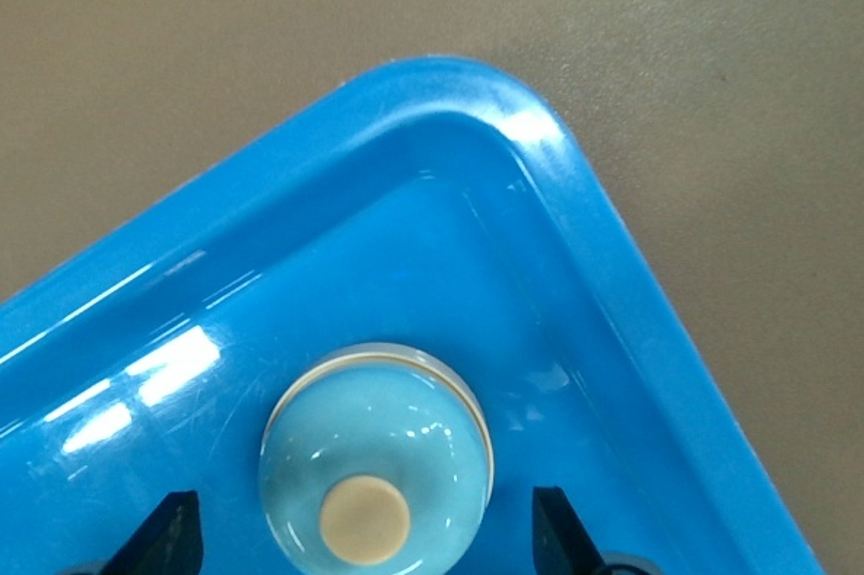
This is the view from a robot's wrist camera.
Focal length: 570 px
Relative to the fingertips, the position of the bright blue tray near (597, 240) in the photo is higher.
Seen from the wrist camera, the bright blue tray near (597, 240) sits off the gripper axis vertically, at 7.6 cm up.
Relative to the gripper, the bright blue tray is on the right.
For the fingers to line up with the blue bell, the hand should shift 0.4 cm right.
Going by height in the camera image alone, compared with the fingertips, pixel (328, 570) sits lower.
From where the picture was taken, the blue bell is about 12.8 cm away.
